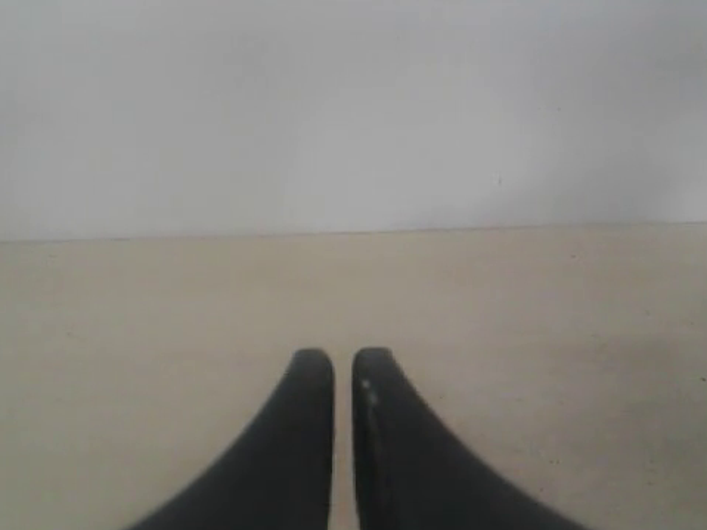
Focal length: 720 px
Comparing the spot at column 447, row 387 and the spot at column 557, row 248, the more distant object is the spot at column 557, row 248.
Comparing how far the spot at column 170, row 263 and the spot at column 211, row 329 are from the camera, the nearer is the spot at column 211, row 329.
The depth of the spot at column 625, row 238 is 57.6cm.
